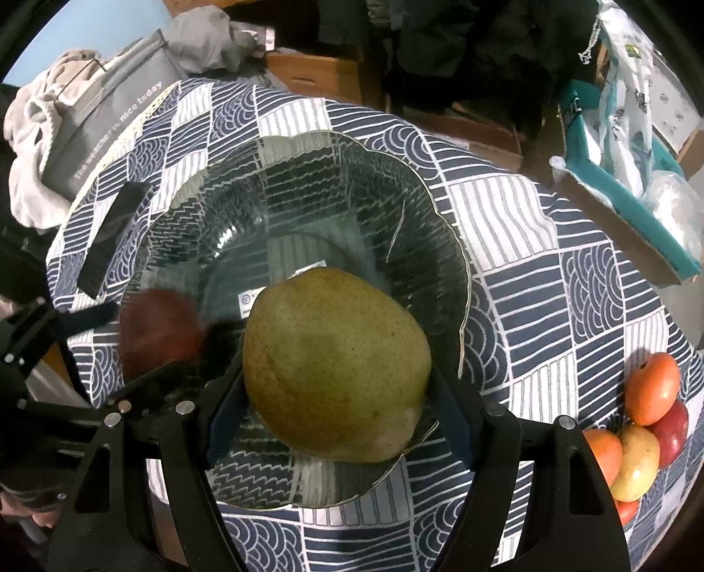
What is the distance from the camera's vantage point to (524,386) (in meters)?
0.132

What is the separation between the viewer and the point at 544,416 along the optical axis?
13.1 centimetres

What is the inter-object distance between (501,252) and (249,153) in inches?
9.00

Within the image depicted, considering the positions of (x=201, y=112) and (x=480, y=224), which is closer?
(x=480, y=224)

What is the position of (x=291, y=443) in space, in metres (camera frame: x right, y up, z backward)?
(-0.018, -0.057, -0.085)

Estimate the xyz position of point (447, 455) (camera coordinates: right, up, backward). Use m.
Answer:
(0.062, -0.099, -0.125)

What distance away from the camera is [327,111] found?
22.1 cm

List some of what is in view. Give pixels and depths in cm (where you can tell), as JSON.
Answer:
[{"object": "blurred red apple", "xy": [159, 330], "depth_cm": 12.5}, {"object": "blue-and-white patterned tablecloth", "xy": [549, 273], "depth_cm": 14.8}, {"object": "black flat block", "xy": [115, 237], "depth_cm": 24.1}, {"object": "grey bag", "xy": [110, 128]}, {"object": "clear glass bowl", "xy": [307, 185]}, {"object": "teal box", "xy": [624, 193]}]

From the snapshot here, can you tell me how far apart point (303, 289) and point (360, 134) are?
0.185 m

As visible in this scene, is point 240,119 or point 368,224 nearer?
point 368,224

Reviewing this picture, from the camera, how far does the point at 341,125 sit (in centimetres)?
21.6

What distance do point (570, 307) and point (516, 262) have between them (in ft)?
0.196

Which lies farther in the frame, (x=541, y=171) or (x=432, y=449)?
(x=541, y=171)

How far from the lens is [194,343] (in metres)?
0.131

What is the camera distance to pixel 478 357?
0.458 ft

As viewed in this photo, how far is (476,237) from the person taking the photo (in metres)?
0.167

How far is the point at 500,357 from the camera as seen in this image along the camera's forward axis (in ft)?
0.441

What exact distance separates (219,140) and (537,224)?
321mm
